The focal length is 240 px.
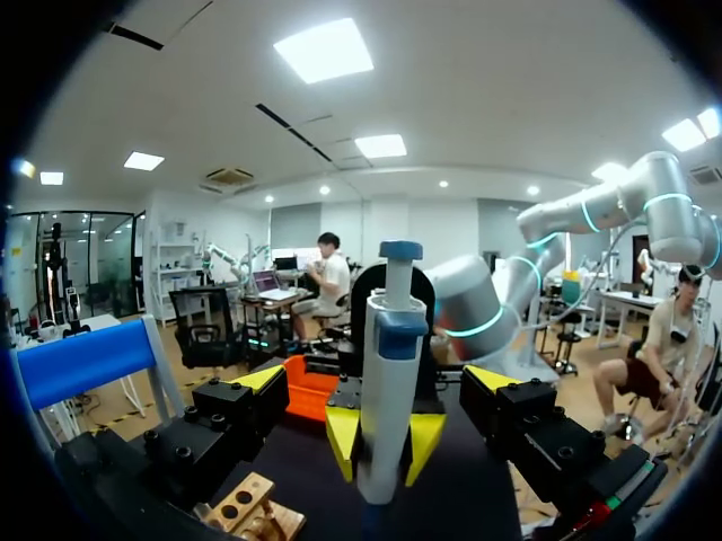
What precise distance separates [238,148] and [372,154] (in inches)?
73.61

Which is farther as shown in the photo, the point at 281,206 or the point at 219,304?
the point at 281,206

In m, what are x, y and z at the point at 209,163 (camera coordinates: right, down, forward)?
(-2.482, -1.797, 2.695)

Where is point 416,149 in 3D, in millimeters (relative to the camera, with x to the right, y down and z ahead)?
(615, -1836, 2920)

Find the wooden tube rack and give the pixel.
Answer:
(253, 512)

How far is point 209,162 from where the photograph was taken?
2656mm

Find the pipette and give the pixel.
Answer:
(384, 372)

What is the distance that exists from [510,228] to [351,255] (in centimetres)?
376.4

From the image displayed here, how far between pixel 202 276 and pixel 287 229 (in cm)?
265.4

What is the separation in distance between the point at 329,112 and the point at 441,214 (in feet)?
11.842

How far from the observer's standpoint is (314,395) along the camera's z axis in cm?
43.2

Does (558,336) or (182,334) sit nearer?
(182,334)

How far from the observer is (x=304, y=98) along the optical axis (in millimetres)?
1688

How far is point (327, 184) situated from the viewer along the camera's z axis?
427.9 cm

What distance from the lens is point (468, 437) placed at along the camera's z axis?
1.260 ft

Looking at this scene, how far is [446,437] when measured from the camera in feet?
1.292

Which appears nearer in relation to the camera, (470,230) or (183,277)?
(183,277)

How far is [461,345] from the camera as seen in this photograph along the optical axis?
34.2 centimetres

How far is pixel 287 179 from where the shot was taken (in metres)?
3.911
